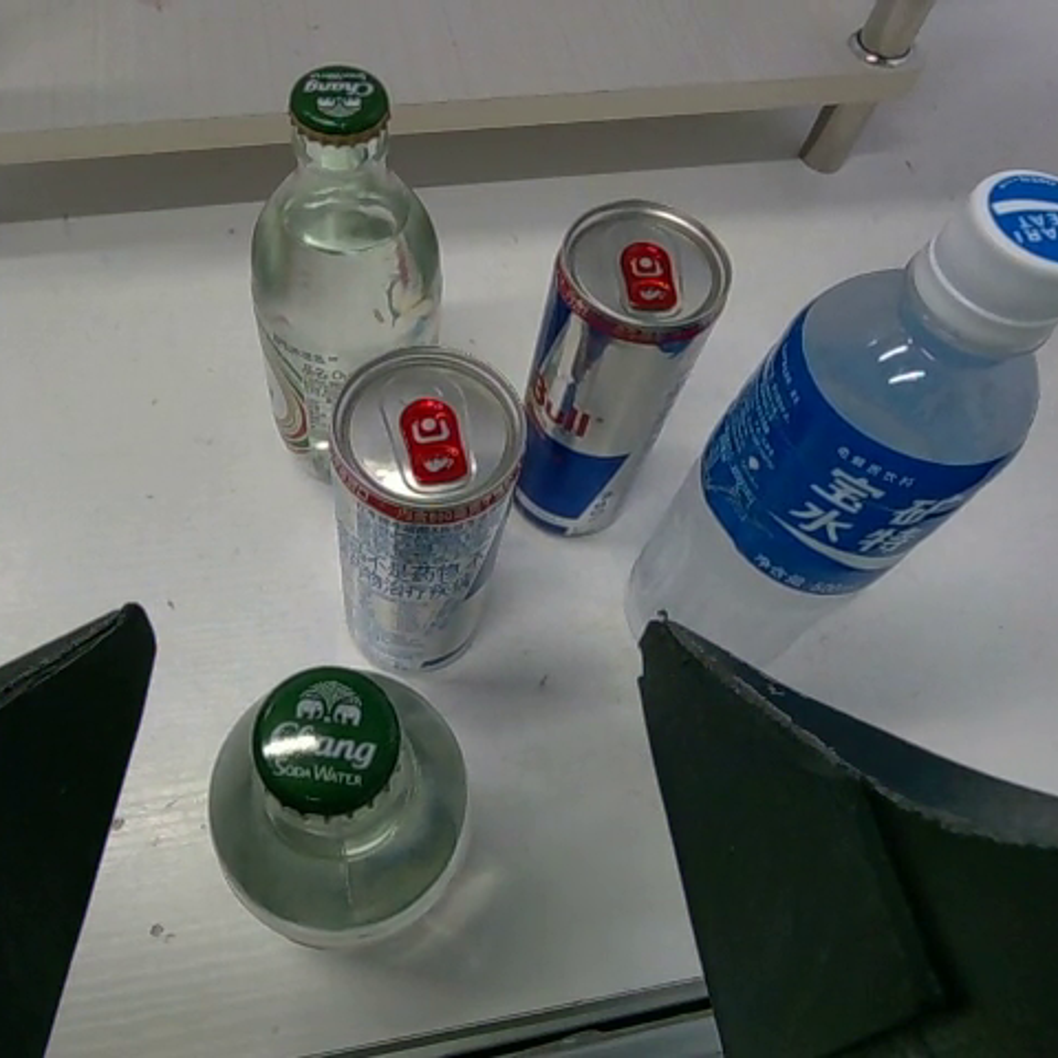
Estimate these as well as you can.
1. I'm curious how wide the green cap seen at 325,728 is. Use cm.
2.6 centimeters
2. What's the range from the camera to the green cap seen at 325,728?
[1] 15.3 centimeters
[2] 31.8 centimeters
1
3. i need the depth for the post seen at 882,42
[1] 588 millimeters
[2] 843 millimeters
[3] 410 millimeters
3
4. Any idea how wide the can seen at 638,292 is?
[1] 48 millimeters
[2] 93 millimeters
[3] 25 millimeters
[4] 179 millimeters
1
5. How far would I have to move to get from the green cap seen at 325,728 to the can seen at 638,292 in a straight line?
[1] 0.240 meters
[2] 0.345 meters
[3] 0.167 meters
3
